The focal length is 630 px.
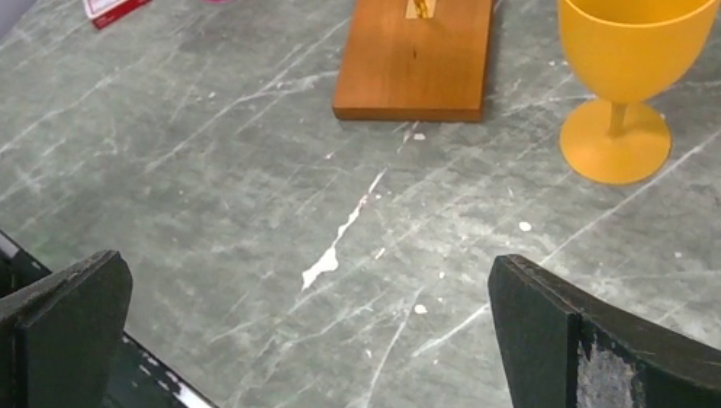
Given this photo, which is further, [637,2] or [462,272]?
[462,272]

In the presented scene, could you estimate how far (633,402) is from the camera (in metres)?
0.083

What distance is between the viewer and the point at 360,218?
484 millimetres

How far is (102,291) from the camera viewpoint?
0.436ft

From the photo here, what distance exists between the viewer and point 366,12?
552 mm

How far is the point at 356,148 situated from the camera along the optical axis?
514 mm

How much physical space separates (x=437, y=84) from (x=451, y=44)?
41mm

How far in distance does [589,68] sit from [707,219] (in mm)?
148

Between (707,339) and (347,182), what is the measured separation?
0.267 metres

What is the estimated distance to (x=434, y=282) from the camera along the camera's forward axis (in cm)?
44.7

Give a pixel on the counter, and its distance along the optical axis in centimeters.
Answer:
(287, 180), 51.5 centimeters

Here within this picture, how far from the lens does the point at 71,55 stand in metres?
0.653

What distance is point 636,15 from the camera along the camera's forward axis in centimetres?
38.3

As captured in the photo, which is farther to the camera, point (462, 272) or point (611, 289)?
point (462, 272)

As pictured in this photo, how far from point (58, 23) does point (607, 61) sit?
23.45 inches

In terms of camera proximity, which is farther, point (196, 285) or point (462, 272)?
point (196, 285)

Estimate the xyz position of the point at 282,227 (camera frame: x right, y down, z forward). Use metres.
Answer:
(-0.063, 0.018, 0.496)

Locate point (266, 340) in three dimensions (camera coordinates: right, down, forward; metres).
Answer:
(-0.069, 0.099, 0.457)
